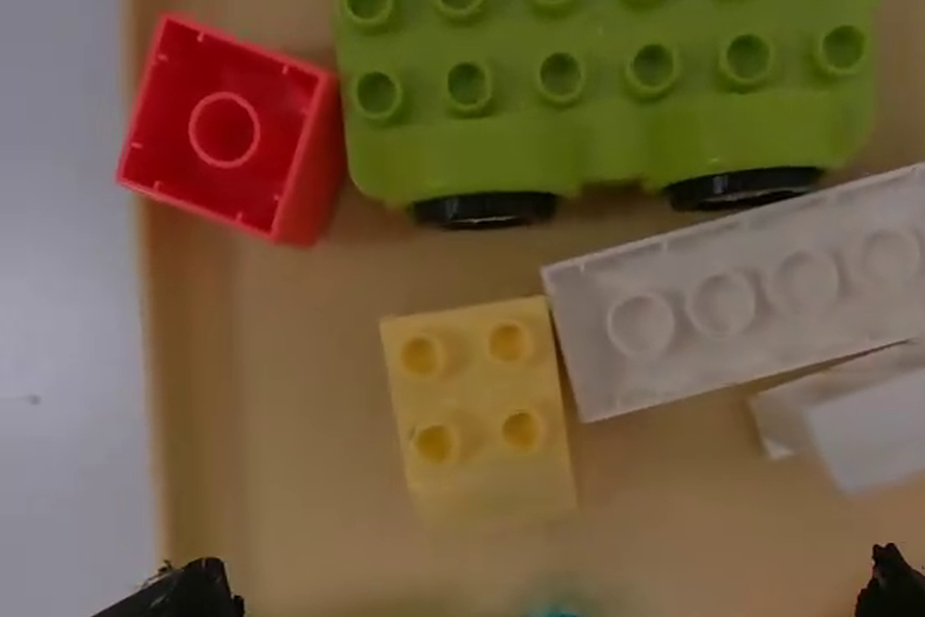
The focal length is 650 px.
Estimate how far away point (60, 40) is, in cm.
13.8
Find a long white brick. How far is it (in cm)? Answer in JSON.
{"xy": [789, 275], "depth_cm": 12.6}
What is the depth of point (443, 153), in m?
0.109
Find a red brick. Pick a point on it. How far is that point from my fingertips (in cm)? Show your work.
Where the fingertips would meet: at (544, 598), depth ~ 9.5 cm
Red brick: at (231, 130), depth ~ 12.4 cm
Forward = object depth - fingertip depth = 12.4 - 9.5 = 2.9 cm
Right of the fingertips ~ -6.1 cm
Down from the fingertips ~ -8.0 cm
Straight-line distance = sqrt(forward**2 + right**2 + down**2) = sqrt(2.9**2 + (-6.1)**2 + (-8.0)**2) = 10.5 cm
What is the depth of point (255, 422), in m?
0.145
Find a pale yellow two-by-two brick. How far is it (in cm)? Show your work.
Position in the image: (481, 407)
Edges: (462, 308), (496, 516)
Apparent span = sqrt((496 - 462)**2 + (516 - 308)**2) = 211 px
Physical span ~ 4.1 cm
Depth = focal length * physical span / apparent span = 650 * 4.1 / 211 = 12.6 cm
